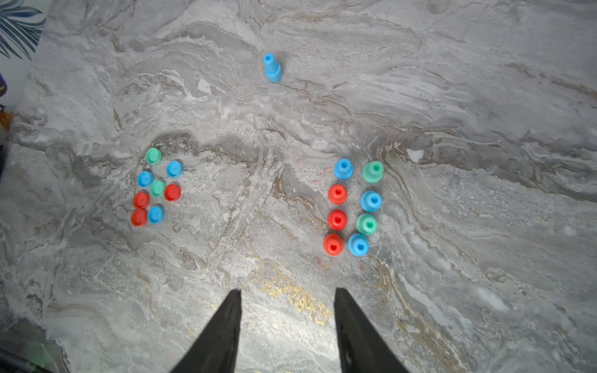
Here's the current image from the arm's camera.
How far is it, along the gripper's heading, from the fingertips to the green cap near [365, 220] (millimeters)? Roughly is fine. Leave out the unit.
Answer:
144
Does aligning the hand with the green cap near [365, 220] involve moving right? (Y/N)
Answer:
Y
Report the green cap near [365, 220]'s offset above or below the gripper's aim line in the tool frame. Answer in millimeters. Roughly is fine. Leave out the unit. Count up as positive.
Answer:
-63
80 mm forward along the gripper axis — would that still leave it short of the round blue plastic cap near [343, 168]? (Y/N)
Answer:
Y
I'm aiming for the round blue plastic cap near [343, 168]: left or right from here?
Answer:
right
